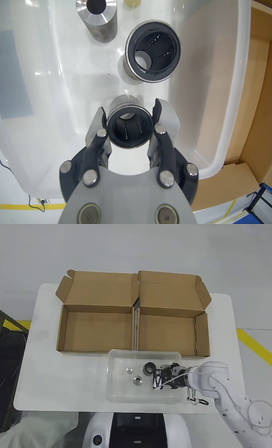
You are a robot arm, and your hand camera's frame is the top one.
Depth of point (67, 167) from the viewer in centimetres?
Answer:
6.6
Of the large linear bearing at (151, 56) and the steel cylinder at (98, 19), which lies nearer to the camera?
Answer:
steel cylinder
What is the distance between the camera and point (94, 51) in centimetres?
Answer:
14.4
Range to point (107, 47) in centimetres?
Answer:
14.4
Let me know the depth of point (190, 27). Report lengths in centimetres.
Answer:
11.2
